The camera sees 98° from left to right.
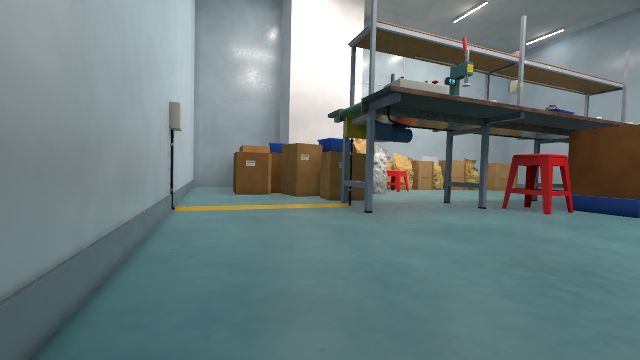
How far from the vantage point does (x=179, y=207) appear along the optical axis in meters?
1.731

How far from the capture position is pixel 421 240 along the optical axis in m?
1.125

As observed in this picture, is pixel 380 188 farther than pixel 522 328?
Yes

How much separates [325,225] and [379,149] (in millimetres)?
2294

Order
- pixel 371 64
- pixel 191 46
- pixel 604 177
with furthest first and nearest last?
pixel 191 46 → pixel 604 177 → pixel 371 64

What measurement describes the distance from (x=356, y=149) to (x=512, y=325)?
2.606m

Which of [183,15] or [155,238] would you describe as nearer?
[155,238]

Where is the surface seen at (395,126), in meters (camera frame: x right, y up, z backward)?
(0.575, 0.407, -2.112)

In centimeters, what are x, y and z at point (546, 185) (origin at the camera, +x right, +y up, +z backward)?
(163.3, -4.0, -200.0)

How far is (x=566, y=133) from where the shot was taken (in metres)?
2.603

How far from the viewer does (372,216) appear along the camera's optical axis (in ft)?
5.554

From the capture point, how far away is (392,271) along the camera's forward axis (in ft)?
2.510

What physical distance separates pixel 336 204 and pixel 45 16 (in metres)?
1.827

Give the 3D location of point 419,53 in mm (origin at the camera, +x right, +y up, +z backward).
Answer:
(811, 1031, -2262)

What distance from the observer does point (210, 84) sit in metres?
3.809

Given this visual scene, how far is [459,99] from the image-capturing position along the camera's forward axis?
1.701 meters

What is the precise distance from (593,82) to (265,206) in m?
3.516

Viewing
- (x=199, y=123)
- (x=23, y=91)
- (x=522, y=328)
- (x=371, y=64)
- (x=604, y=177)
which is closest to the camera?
(x=23, y=91)

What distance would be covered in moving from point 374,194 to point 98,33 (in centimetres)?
297.7

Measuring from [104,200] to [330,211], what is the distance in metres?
1.328

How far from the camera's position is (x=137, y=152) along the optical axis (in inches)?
38.14

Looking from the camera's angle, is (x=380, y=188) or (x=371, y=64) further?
(x=380, y=188)

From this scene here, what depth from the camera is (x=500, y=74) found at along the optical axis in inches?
104.74
